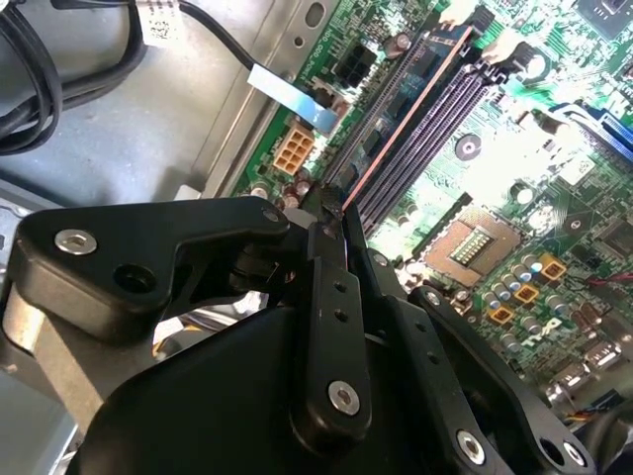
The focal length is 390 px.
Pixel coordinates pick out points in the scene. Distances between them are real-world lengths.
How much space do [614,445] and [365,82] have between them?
0.688 feet

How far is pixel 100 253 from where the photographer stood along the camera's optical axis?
0.070m

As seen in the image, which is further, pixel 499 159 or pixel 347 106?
pixel 499 159

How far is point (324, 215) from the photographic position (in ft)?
0.459

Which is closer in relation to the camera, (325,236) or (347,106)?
(325,236)

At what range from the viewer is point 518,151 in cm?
17.7

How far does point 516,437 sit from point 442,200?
12.4 centimetres

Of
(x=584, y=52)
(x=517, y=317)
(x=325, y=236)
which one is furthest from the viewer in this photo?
(x=517, y=317)

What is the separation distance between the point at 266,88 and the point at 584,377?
0.261m

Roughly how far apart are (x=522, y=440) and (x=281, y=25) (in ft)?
0.531

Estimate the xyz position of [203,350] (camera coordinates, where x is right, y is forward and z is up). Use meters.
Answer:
(-0.020, 0.069, -0.020)

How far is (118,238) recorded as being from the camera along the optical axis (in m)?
0.076

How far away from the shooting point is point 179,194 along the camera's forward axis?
0.189m

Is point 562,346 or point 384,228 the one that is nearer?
point 384,228

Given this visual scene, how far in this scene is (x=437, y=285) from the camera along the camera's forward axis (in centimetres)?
21.3

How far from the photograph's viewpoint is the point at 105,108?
0.582 feet

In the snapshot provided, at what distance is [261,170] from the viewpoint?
176mm

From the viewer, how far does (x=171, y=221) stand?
3.48 inches

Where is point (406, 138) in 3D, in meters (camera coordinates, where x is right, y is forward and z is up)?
(0.039, 0.166, 0.042)

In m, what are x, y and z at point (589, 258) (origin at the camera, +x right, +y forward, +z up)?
(0.146, 0.206, -0.012)

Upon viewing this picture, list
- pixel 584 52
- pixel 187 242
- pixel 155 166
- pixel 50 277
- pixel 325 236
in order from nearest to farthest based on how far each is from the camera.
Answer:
1. pixel 50 277
2. pixel 187 242
3. pixel 325 236
4. pixel 584 52
5. pixel 155 166

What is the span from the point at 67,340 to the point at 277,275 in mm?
58
